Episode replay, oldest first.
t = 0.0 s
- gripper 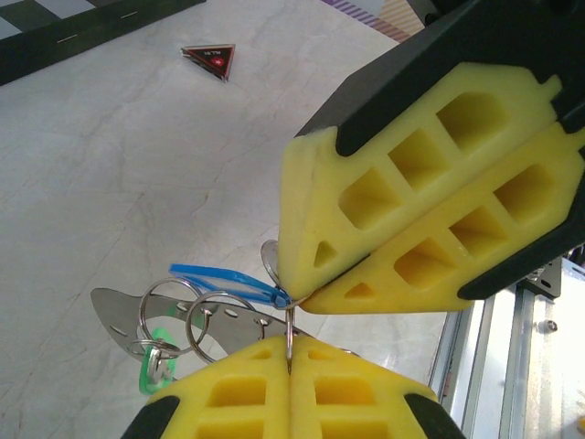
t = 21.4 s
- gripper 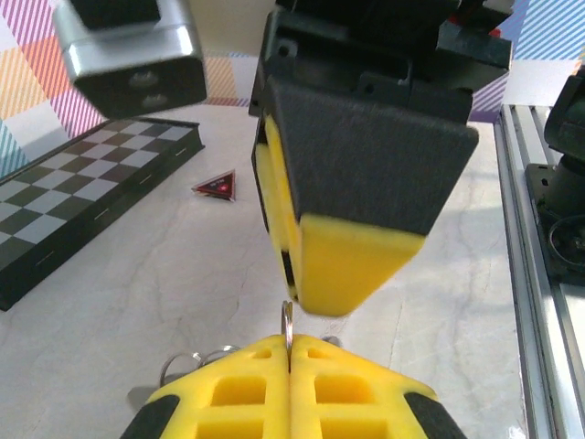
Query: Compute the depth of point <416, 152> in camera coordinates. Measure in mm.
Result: approx. 92 mm
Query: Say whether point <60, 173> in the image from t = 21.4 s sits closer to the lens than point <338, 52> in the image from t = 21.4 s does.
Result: nope
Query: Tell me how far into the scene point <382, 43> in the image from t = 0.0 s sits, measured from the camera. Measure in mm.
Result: approx. 562 mm
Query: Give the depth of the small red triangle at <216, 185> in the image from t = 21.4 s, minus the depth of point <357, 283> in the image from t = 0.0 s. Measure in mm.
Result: 407 mm
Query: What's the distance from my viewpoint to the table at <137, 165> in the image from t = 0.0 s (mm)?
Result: approx. 321 mm
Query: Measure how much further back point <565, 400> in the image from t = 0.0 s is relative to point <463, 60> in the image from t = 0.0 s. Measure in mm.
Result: approx. 237 mm
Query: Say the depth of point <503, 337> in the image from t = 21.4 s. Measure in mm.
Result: approx. 287 mm
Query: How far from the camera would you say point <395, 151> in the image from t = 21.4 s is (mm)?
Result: approx. 91 mm
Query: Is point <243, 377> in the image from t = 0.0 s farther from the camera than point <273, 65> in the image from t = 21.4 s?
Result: nope
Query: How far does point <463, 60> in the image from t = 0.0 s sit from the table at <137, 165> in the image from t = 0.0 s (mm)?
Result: approx. 309 mm
